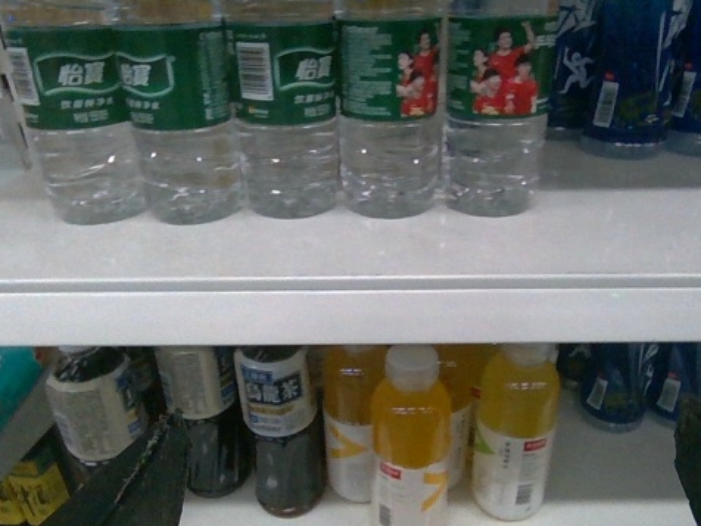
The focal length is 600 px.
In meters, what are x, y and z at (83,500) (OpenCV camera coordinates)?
(-0.035, 0.031, 0.076)

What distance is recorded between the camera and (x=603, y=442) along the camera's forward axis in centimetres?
60.1

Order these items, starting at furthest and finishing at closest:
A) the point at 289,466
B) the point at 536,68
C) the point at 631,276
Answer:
the point at 289,466, the point at 536,68, the point at 631,276

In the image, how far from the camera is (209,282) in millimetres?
315

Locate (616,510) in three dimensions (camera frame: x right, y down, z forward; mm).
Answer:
(245, 228, 518)

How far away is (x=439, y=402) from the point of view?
44.0 centimetres

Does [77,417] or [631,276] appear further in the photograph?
[77,417]

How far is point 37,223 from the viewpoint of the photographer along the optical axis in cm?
40.2

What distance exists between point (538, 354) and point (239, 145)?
0.269 m

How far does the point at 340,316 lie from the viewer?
1.011ft

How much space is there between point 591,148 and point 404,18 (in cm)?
25.1

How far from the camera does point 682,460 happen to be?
0.095m

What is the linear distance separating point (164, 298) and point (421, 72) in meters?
0.191

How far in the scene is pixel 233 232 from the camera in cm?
37.5

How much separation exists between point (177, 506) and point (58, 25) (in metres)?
0.331

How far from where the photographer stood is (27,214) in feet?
1.371

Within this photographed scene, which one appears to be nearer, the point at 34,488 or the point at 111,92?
the point at 111,92

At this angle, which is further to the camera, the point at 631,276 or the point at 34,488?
the point at 34,488

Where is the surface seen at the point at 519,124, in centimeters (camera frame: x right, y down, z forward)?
(10.0, -8.2, 35.3)

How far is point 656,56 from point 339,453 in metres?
0.414

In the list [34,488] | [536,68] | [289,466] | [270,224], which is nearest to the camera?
[536,68]

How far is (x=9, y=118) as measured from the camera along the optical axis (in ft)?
2.064

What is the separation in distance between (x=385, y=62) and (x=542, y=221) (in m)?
0.138
